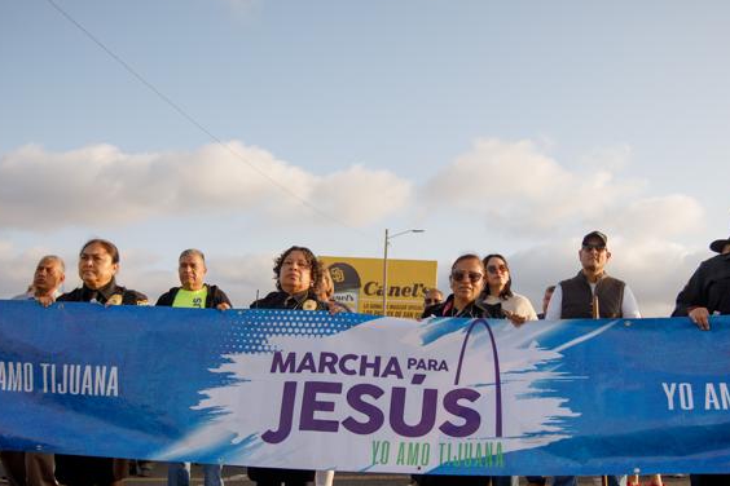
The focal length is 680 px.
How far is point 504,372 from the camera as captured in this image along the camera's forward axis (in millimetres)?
4277

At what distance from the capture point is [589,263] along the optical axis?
18.6 feet

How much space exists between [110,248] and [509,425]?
3.23 m

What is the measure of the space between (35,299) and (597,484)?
5.91m

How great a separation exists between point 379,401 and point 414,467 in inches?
19.4

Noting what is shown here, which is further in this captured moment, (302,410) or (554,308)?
(554,308)

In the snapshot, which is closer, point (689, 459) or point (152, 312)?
point (689, 459)

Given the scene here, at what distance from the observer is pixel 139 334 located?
189 inches

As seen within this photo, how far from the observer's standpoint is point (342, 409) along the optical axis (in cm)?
436

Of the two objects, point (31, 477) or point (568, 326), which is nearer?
point (568, 326)

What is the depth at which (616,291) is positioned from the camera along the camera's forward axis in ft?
18.7

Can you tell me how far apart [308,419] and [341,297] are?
3522cm

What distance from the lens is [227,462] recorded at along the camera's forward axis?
4.42 m

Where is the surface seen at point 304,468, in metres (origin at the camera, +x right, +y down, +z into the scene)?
(-0.37, 1.44, 4.24)

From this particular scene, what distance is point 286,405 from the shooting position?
4430 mm

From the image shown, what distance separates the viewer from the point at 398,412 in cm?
428

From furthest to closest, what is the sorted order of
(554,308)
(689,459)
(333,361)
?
(554,308) > (333,361) > (689,459)

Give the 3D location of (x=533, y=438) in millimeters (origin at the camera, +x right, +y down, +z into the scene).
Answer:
(1056, 1226, 4048)

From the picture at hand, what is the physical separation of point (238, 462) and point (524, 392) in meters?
1.88

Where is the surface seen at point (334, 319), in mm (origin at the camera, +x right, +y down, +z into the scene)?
(-193, 533, 4607)

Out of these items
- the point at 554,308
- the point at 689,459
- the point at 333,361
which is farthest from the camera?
the point at 554,308

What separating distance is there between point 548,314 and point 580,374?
1660mm

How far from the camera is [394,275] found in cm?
4235
